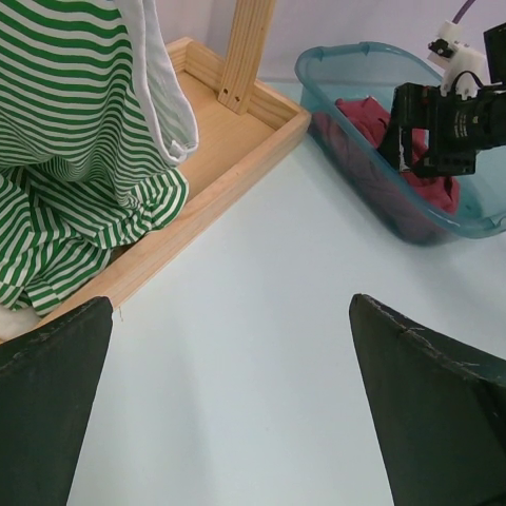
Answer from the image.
What's the lateral misalignment of the green-and-white striped garment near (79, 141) relative to the jaws? Tell me briefly.

About 9.2 centimetres left, I think.

Report the distance the green-and-white striped garment lies ahead of the fingertips along the gripper's heading. Tell me briefly.

About 13.2 centimetres.

